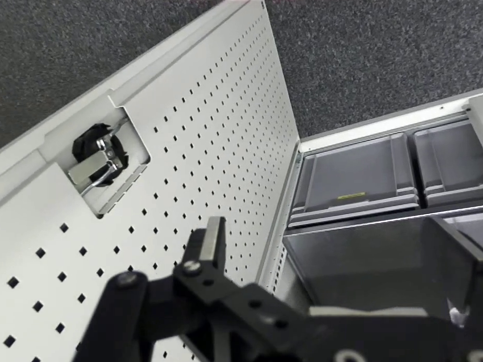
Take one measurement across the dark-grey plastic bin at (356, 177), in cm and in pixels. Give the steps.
True size ≈ 38.9 cm
Edge pixels: (297, 188), (411, 169)
Size in pixels = √((411 − 297)² + (188 − 169)²) = 116 px
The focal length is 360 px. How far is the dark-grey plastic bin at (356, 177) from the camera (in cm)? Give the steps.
Distance from the camera = focal length × true size ÷ size in pixels = 360 × 38.9 ÷ 116 = 120.7 cm
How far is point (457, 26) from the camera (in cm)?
114.8
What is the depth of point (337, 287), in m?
1.210
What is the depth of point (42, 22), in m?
1.507
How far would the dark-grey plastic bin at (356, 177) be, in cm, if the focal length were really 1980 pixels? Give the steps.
Distance from the camera = focal length × true size ÷ size in pixels = 1980 × 38.9 ÷ 116 = 664.0 cm
